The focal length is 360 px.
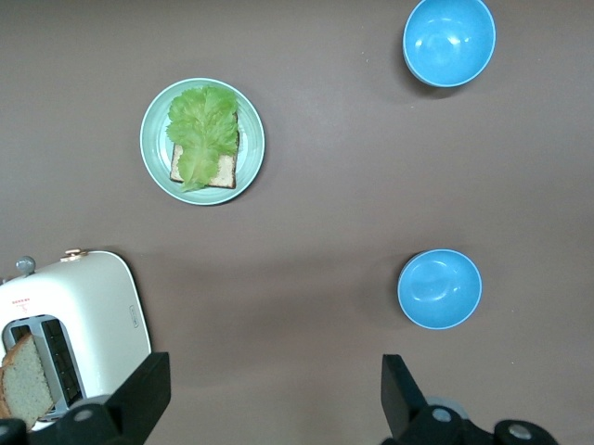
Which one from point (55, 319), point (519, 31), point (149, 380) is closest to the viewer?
point (149, 380)

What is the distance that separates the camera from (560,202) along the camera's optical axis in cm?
59.9

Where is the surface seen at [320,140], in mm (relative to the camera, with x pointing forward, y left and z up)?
(589, -34, 141)

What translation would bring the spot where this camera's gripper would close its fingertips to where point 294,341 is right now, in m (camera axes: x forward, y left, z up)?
(0.473, -0.001, -0.142)

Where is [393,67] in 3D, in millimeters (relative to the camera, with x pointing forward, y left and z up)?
(571, -149, 255)

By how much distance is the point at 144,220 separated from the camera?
60.9cm

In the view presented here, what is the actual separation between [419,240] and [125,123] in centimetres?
52.7

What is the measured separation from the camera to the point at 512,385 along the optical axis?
2.117 ft

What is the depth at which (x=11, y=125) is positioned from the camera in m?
0.589

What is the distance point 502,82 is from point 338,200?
32.4 cm

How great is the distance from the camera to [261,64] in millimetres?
572

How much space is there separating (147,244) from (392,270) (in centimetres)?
42.3

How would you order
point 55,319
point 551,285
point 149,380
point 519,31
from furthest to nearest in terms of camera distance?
point 551,285, point 519,31, point 55,319, point 149,380

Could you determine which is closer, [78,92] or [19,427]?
[19,427]

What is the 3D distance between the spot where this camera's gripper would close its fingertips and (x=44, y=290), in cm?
43.8

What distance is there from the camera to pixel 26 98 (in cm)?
58.3

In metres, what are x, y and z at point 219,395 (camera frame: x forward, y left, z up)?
(0.653, 0.147, -0.309)

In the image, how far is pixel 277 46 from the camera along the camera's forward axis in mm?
568

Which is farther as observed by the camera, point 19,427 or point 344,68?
point 344,68

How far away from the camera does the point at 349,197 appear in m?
0.601

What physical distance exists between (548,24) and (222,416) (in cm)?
86.1

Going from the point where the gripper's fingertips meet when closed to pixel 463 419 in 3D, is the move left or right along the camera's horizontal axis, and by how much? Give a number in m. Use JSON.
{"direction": "right", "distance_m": 0.057}

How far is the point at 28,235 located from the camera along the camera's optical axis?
614mm

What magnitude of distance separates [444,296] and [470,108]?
1.028 ft

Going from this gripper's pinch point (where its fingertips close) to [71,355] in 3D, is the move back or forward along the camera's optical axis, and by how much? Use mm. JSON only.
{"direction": "forward", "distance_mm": 314}

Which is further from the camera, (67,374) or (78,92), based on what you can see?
(78,92)

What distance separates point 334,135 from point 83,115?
1.353 ft
